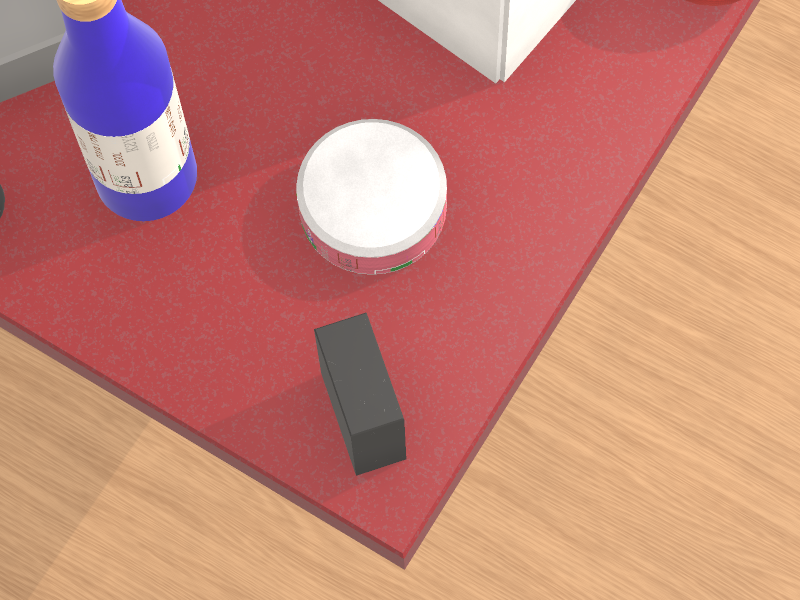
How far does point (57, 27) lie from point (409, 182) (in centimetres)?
24.3

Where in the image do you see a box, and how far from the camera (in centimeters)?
(361, 393), 107.2 centimeters

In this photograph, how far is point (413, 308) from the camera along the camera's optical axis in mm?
1169

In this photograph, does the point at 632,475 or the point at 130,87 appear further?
the point at 632,475

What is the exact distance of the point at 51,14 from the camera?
123.5 centimetres

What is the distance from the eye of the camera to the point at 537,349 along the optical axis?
1.170m

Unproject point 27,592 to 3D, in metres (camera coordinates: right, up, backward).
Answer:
(-0.328, -0.257, -1.812)

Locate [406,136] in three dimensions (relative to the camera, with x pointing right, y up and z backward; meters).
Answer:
(0.004, 0.093, -1.168)

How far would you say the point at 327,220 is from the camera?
1.150 meters

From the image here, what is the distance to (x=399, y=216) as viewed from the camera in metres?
1.151

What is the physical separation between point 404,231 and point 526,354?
0.321 ft

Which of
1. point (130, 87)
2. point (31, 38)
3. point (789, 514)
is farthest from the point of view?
point (789, 514)

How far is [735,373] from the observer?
1871mm

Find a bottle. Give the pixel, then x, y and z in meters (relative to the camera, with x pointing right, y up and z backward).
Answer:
[124,109], at (-0.142, 0.098, -1.058)

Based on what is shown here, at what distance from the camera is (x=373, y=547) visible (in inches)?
44.85

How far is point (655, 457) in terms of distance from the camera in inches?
72.64

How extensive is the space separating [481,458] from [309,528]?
0.166 metres

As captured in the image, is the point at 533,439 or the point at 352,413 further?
the point at 533,439

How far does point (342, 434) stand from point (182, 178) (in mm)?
173
